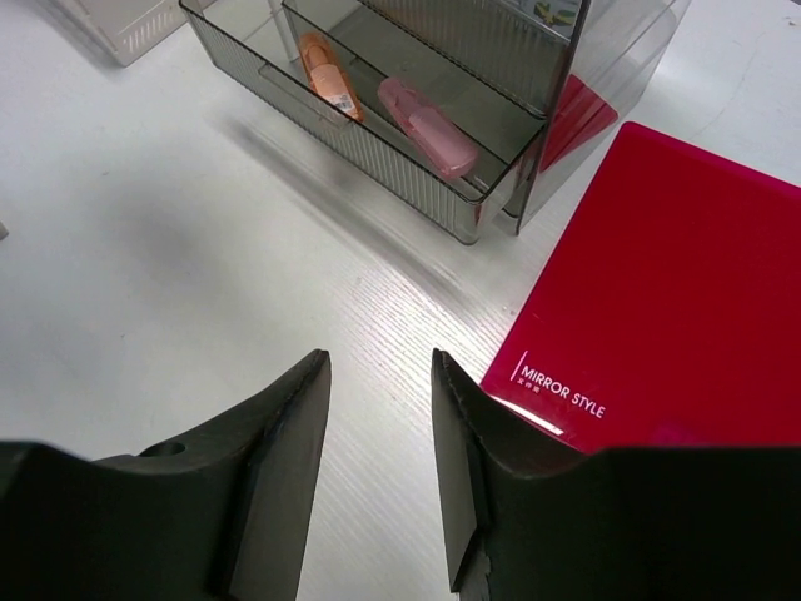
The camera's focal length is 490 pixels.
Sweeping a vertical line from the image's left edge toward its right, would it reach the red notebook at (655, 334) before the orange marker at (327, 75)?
No
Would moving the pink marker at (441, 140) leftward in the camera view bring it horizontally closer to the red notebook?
No
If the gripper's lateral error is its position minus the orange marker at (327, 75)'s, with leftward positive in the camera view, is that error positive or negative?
Negative
